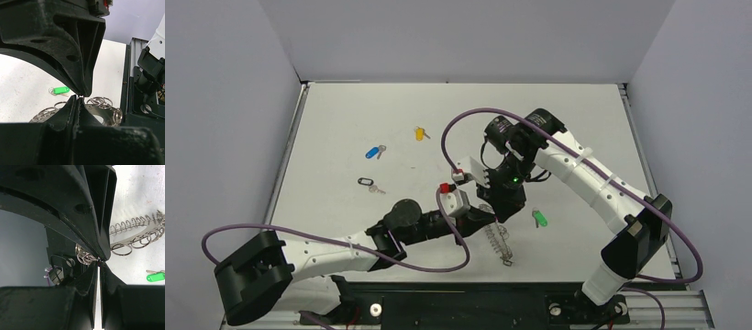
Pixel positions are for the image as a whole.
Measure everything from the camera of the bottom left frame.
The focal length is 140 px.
Would the gripper still be short of the green-headed key at (156, 277) after advancing 0.04 metres in the direction it points?
A) Yes
B) No
A
Should the hand be moved left or right to match up with the green-headed key at (156, 277)?
A) left
B) right
B
